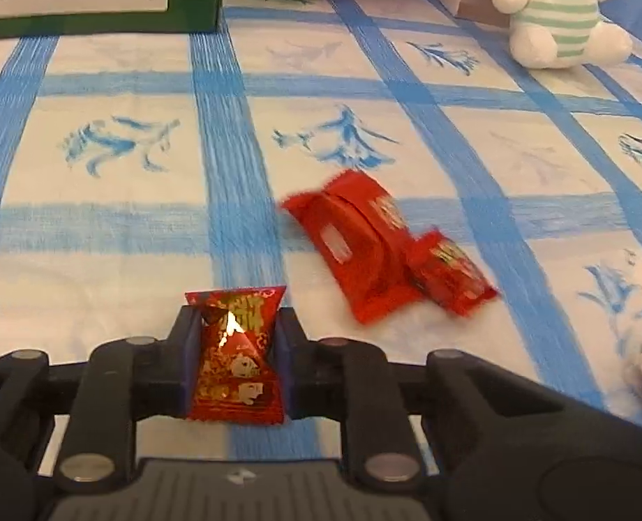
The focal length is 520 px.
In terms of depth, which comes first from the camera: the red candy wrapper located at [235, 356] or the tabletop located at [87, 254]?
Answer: red candy wrapper
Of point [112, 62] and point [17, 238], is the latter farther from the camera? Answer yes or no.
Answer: No.
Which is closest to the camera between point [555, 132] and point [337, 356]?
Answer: point [337, 356]
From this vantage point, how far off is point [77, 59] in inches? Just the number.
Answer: 10.8
